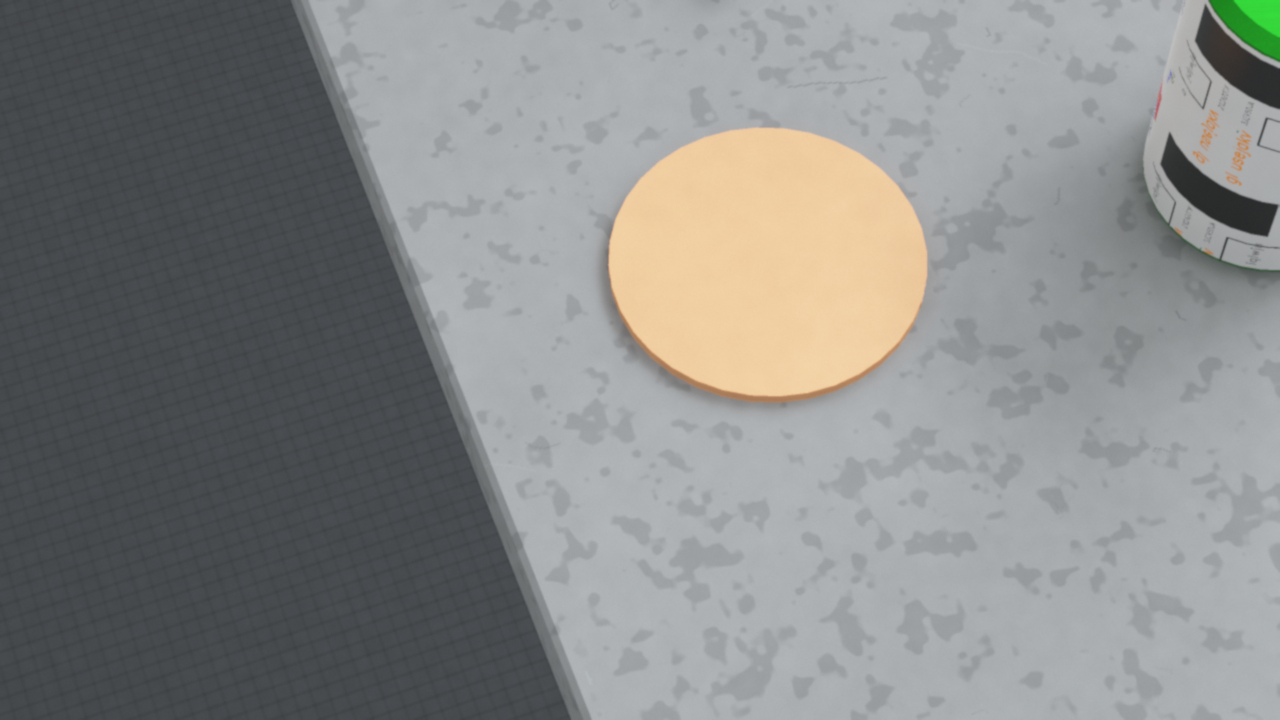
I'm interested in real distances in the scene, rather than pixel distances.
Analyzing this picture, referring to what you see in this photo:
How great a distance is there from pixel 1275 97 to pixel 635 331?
0.662 ft

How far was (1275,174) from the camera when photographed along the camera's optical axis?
0.809 m

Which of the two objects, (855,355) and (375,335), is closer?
(855,355)

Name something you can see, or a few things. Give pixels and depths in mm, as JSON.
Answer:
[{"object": "coaster", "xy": [767, 265], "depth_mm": 854}]

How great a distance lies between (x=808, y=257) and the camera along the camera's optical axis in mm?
856

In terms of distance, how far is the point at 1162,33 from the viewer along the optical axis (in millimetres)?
904

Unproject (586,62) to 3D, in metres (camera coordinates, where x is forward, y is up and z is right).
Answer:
(0.899, 0.097, -0.017)

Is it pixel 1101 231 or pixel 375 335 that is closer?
pixel 1101 231

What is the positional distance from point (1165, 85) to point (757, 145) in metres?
0.129

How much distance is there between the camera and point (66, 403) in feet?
6.153

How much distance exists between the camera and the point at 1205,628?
0.796 metres

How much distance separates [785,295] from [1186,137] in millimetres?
129

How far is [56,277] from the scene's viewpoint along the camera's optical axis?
1.927m

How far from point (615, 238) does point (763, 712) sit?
0.535 ft

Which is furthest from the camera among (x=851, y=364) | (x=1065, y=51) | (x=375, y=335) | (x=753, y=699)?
(x=375, y=335)

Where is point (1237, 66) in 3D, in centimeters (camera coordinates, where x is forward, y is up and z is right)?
(78.1, 8.3, 16.9)

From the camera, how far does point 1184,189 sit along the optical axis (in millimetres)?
841

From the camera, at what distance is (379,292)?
192.0 cm
